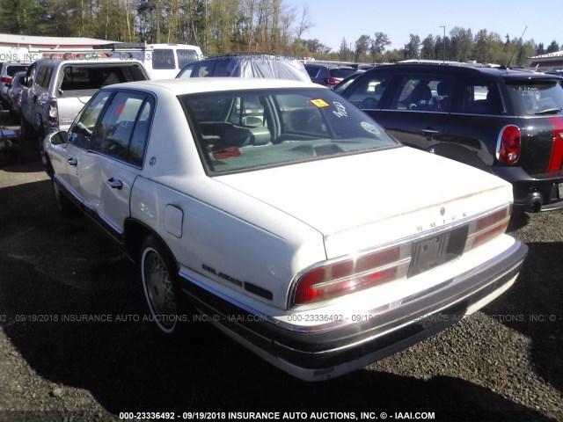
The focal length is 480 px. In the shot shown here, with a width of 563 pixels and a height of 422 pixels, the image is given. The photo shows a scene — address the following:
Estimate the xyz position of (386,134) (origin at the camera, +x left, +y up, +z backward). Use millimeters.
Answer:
(-785, 568, -3584)

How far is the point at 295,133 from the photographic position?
3447 millimetres

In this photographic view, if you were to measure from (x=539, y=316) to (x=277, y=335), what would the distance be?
2273 mm

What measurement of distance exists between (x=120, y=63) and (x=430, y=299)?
747 cm

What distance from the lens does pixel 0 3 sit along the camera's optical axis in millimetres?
58438

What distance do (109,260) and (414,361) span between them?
285cm

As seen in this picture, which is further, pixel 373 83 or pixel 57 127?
pixel 57 127

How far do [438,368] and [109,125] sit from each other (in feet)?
9.50

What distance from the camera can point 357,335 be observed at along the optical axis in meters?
2.12

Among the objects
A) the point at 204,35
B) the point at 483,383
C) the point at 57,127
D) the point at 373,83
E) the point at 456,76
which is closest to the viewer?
the point at 483,383

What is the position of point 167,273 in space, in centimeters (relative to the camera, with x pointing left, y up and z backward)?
(70, -39, -295)

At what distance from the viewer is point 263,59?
10344 millimetres

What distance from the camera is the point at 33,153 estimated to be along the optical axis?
10.1 metres

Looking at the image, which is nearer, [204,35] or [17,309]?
[17,309]

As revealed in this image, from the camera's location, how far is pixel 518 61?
148 feet

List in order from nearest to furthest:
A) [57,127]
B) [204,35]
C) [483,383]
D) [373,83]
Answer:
[483,383] < [373,83] < [57,127] < [204,35]

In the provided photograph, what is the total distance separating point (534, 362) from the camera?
2881mm

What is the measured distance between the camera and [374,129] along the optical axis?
358 centimetres

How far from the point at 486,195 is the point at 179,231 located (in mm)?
1707

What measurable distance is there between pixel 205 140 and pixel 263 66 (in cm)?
785

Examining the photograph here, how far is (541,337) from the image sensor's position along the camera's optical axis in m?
3.15

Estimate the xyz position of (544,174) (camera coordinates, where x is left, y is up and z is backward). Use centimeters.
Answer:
(-248, 35, -454)

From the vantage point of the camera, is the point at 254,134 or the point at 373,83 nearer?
the point at 254,134
